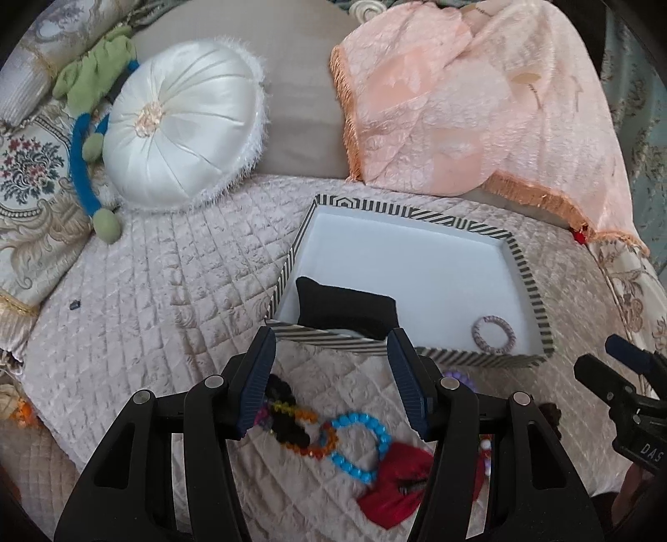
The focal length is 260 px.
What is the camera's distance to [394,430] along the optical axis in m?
0.19

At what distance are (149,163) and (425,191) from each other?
525 millimetres

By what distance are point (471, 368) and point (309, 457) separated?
189 mm

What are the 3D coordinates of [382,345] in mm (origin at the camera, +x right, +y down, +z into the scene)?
(48, 67, 228)

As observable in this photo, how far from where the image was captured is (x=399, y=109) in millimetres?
383

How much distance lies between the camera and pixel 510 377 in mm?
223

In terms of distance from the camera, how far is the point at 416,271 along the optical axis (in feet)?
1.07

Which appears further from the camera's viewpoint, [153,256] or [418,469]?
[153,256]

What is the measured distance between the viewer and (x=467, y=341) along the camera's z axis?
0.26 m

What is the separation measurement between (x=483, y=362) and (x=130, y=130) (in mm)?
672

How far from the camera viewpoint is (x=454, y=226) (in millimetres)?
371

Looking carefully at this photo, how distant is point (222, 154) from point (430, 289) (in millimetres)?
381

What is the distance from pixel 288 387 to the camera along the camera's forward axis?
0.21 meters

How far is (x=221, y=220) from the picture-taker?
39.6cm

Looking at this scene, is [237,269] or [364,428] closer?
[364,428]

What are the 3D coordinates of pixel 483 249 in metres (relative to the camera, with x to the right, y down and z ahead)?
(0.250, -0.039, 0.365)

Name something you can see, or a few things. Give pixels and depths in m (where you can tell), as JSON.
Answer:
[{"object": "blue bead bracelet", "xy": [361, 442]}, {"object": "braided purple bracelet", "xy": [493, 332]}, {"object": "striped box", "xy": [533, 293], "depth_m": 0.270}, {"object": "peach fringed throw", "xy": [480, 104], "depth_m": 0.352}, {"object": "black velvet cushion", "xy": [346, 309], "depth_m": 0.245}, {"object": "round white satin pillow", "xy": [179, 134], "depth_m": 0.335}]

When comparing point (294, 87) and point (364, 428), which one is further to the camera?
point (294, 87)
